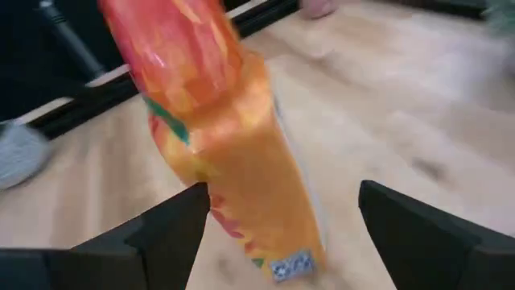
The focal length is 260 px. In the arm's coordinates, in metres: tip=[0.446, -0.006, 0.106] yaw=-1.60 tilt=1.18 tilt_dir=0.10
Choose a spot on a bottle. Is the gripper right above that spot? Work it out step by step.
Bottle: pixel (233, 145)
Where the gripper would land: (322, 281)
Gap right in the picture ≈ -0.014 m
Gap up in the picture ≈ 0.011 m
Picture right, in the arm's axes = (cos(yaw), sin(yaw)) = (cos(-1.60), sin(-1.60)) = (-0.029, -1.000)
Picture up, in the arm's axes = (-sin(yaw), cos(yaw)) = (1.000, -0.029)
Move = gap right × picture right + gap up × picture up = -0.014 × (-0.029, -1.000) + 0.011 × (1.000, -0.029) = (0.011, 0.014) m
New position = tip + move = (0.446, -0.006) + (0.011, 0.014) = (0.457, 0.008) m
Length of the move = √(0.011² + 0.014²) = 0.018 m
Lined up (within 0.02 m)? 0.018 < 0.02, so yes
